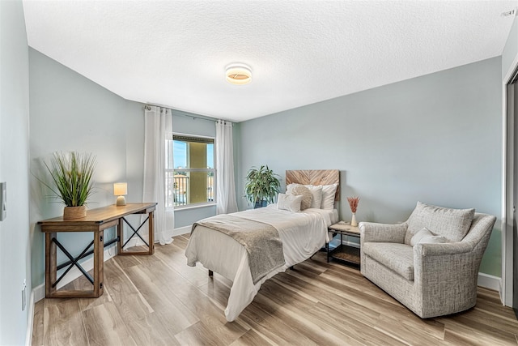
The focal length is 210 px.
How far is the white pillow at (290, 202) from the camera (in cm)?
332.4
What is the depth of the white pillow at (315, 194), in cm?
352.5
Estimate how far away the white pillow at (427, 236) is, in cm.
219.7
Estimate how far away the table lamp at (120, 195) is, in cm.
314.6
